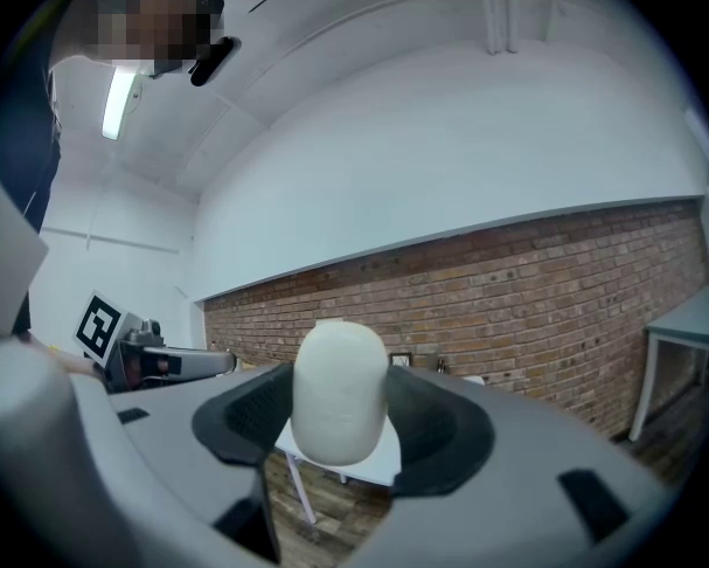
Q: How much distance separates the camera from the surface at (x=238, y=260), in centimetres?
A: 127.1 cm
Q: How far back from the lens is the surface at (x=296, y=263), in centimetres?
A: 100.6 cm
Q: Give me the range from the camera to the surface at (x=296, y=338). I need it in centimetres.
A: 114.7 cm
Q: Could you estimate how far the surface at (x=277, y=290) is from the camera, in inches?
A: 49.3 in
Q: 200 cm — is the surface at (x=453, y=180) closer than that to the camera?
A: yes
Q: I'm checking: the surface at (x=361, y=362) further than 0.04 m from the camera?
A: yes
